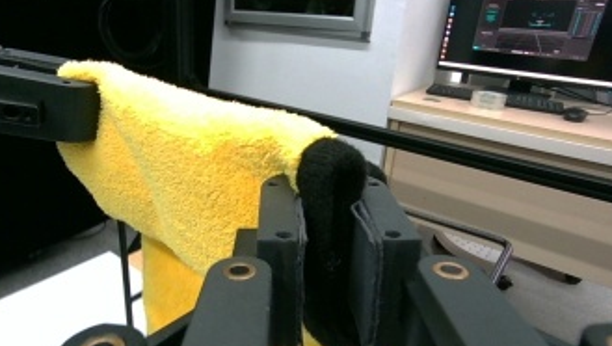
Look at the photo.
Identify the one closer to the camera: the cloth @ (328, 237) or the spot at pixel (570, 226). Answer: The cloth @ (328, 237)
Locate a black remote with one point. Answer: Not in this picture
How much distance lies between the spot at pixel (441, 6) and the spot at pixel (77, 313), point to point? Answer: 5.1 feet
